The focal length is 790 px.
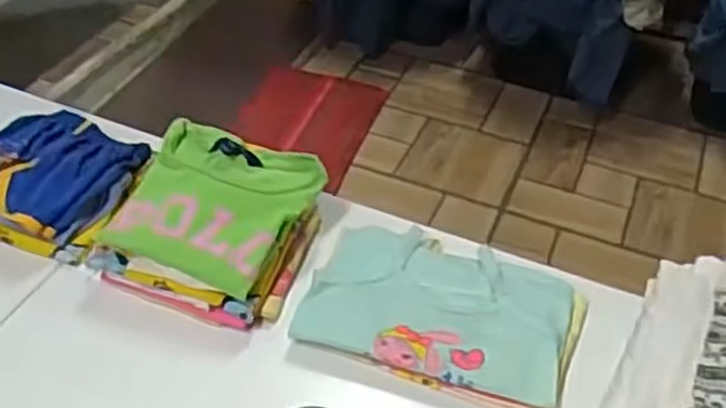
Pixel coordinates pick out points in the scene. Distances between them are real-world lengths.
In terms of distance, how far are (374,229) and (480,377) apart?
0.200m

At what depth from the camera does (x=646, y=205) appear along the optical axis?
205.2cm

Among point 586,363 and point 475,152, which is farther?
point 475,152

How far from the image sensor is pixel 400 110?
7.617ft

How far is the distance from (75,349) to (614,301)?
531 mm

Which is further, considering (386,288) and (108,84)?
(108,84)

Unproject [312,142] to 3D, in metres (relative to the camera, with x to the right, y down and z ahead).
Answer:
(-0.141, -0.170, 2.170)

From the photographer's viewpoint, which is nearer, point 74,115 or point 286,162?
point 286,162

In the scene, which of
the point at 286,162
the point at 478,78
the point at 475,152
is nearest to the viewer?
the point at 286,162

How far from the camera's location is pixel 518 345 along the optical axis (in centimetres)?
71.3

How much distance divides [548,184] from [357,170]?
0.509 m

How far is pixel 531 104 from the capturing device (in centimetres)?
236.9

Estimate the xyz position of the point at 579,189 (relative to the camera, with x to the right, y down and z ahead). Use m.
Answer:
(0.572, -0.037, 2.097)

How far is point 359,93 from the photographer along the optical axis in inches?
93.34

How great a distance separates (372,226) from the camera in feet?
2.722

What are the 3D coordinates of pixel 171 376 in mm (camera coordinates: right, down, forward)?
(-175, 157, 711)

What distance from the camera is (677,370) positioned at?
24.09 inches

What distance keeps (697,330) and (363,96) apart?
1805 millimetres

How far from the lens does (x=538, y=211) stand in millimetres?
2027

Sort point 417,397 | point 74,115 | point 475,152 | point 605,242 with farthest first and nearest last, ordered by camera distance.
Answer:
point 475,152 > point 605,242 > point 74,115 > point 417,397

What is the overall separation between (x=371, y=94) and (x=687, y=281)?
69.68 inches

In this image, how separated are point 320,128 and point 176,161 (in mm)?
1422

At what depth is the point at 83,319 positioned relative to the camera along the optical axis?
73.7 centimetres
